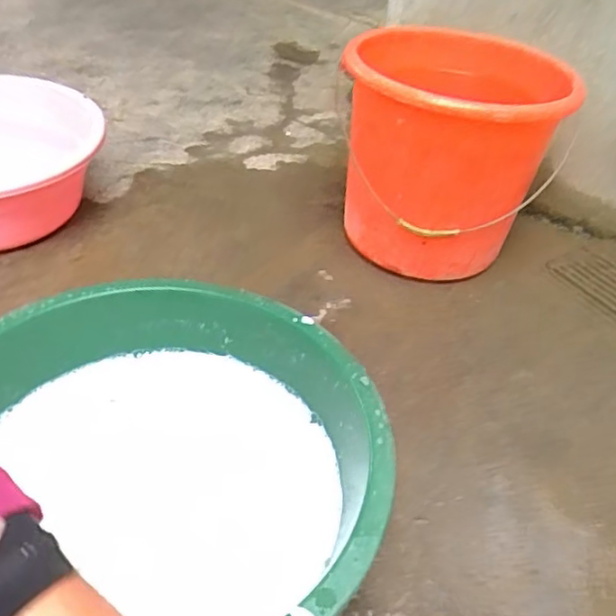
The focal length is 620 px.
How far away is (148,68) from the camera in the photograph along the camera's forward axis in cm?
154.7

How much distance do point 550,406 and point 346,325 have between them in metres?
0.287

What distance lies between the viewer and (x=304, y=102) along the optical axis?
5.085 feet

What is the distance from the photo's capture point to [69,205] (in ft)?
3.264

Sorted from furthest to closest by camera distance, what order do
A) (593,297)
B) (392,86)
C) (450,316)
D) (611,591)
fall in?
1. (593,297)
2. (450,316)
3. (392,86)
4. (611,591)

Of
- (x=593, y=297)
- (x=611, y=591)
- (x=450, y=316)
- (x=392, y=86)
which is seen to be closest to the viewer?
(x=611, y=591)

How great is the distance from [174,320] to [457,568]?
1.296ft

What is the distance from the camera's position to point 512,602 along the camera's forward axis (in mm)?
583

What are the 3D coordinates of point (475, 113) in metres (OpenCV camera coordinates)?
(0.211, -0.246, 0.786)

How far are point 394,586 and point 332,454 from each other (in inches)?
5.45

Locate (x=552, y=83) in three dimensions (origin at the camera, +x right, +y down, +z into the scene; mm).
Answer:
(401, -369, 1024)

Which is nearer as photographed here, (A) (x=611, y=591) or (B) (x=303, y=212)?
(A) (x=611, y=591)

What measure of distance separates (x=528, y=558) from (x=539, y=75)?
774 millimetres

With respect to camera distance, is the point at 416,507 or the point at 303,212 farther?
the point at 303,212

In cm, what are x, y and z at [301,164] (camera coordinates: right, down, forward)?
(-1.4, -29.3, 127.1)

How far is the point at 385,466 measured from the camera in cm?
53.6

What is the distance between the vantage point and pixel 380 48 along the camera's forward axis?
1010 mm

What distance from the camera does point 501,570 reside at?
0.606 m

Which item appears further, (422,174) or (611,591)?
(422,174)

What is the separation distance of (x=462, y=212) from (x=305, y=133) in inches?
24.50

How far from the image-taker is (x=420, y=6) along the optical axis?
4.044ft

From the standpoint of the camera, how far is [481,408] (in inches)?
30.95

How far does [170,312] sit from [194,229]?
1.123 ft
